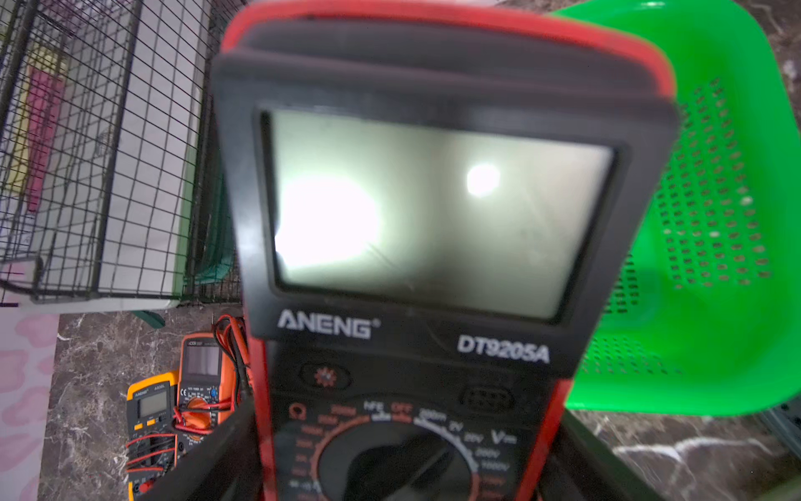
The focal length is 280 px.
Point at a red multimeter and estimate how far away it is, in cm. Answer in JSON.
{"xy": [446, 145], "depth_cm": 4.6}
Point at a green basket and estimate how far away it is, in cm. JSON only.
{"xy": [696, 345], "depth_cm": 18.6}
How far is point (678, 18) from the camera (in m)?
0.191
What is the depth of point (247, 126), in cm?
4.7
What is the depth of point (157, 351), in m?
0.436
